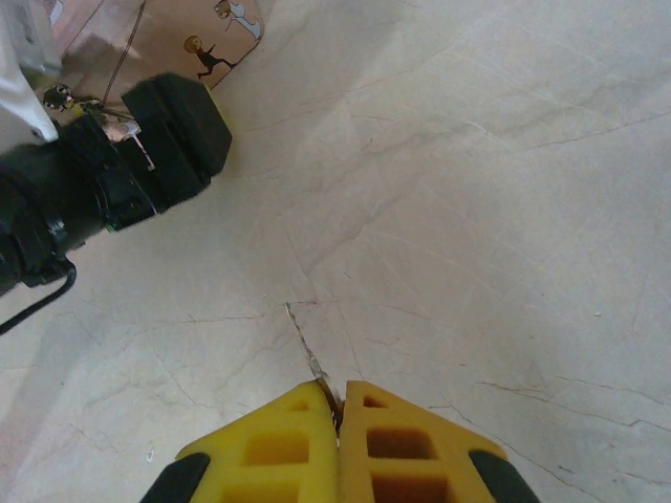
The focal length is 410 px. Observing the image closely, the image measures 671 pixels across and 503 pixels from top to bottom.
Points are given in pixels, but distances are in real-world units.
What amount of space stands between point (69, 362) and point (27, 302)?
119 millimetres

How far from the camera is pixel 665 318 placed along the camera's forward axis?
0.440 ft

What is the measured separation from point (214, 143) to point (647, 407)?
0.23 m

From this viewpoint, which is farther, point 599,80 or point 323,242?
point 323,242

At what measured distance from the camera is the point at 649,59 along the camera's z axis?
0.15 m

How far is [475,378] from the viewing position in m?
0.16

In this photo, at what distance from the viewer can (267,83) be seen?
0.27 metres

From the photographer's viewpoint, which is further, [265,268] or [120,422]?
[120,422]

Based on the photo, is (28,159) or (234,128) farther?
(234,128)

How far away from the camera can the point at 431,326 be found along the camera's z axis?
178 mm

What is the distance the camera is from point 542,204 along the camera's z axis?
162mm

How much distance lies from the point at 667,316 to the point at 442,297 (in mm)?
76

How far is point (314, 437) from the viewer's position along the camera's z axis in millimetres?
68

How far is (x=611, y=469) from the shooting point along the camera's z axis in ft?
0.44

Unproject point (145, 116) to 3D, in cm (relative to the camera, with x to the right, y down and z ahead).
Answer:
(-9.8, -7.2, 21.7)

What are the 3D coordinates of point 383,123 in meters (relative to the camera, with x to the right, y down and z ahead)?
(0.027, -0.067, 0.211)

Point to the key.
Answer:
(307, 346)

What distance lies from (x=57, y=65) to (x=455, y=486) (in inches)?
10.54
